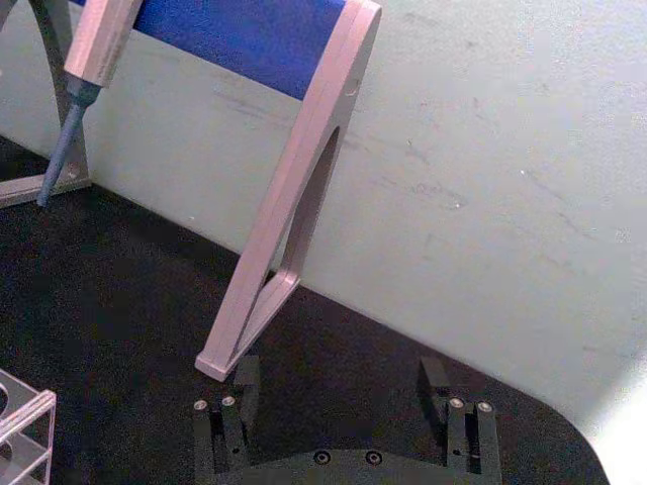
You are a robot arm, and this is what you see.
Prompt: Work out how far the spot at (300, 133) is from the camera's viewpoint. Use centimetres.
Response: Looks like 26 cm.

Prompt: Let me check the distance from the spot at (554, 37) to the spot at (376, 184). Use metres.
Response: It comes to 0.19 m.

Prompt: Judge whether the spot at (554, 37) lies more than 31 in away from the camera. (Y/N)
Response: N

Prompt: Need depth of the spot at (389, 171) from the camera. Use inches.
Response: I'd say 15 in.

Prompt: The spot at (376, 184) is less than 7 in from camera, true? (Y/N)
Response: N

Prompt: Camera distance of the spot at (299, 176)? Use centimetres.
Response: Its depth is about 26 cm.

